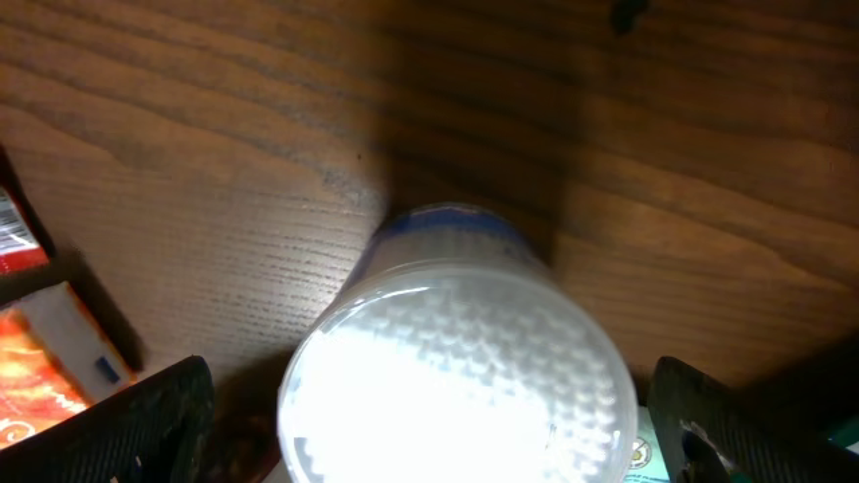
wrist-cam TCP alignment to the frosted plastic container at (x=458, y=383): 0.7 centimetres right; 0.4 centimetres up
